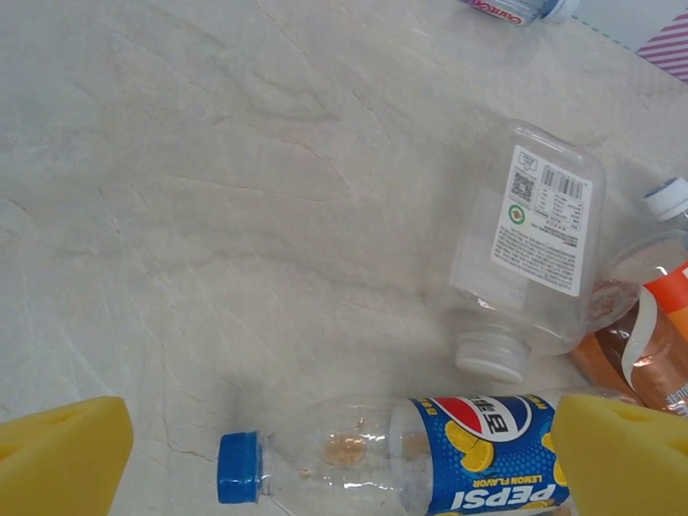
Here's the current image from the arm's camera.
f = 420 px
Looking through the camera, the pale marbled tabletop seen at (216, 215) is about 26.5 cm away.
In camera coordinates, the Pepsi bottle seen at (473, 457) has a depth of 19.5 cm.
The surface at (233, 260) lies at roughly 25.9 cm from the camera.
The picture puts the surface at (679, 383) at a depth of 23.8 cm.
